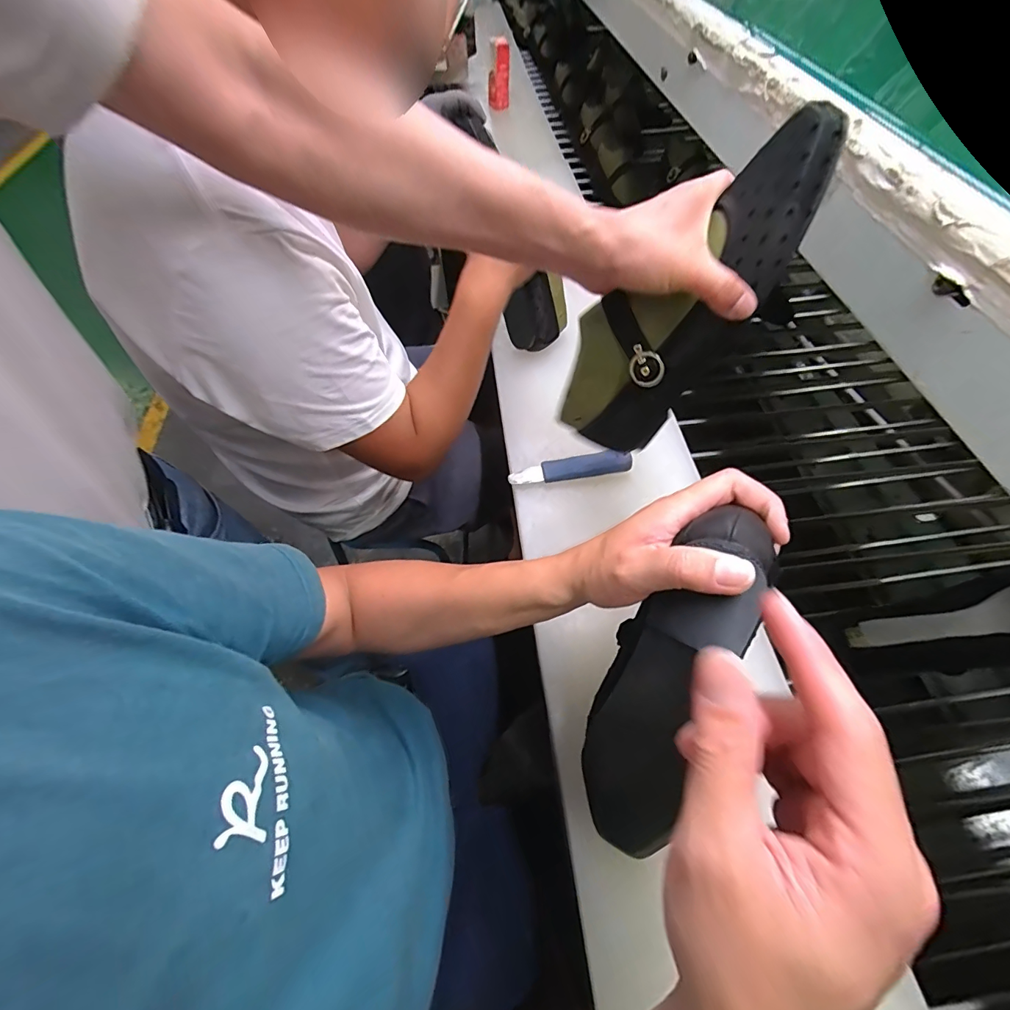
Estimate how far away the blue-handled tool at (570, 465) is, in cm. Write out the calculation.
Edges: (508, 478), (633, 459)
Actual size parallel to the image plane ≈ 16.3 cm
Size in the image = √((633 - 508)² + (478 - 459)²) = 126 px
Focal length ≈ 430 px
Depth = focal length · actual size / size in the image = 430 · 16.3 / 126 = 55.6 cm
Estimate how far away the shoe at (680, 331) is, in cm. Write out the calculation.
Edges: (839, 107), (572, 427)
Actual size parallel to the image plane ≈ 33.6 cm
Size in the image = √((839 - 572)² + (427 - 107)²) = 417 px
Depth = focal length · actual size / size in the image = 430 · 33.6 / 417 = 34.6 cm
